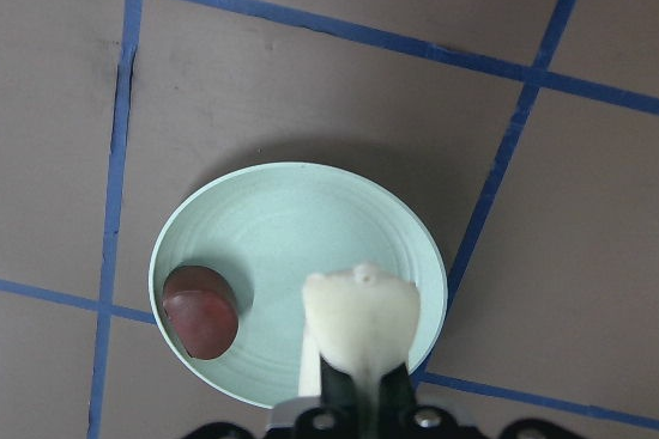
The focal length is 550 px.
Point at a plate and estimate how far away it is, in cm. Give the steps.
Location: (268, 225)
Opposite edges: (155, 315), (433, 241)
Span in the image = √((433 - 155)² + (315 - 241)²) = 288 px
True span ≈ 19.4 cm
Depth = focal length × true span / span in the image = 550 × 19.4 / 288 = 37.0 cm
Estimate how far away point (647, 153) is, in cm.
34.3
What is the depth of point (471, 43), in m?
0.32
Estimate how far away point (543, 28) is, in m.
0.32
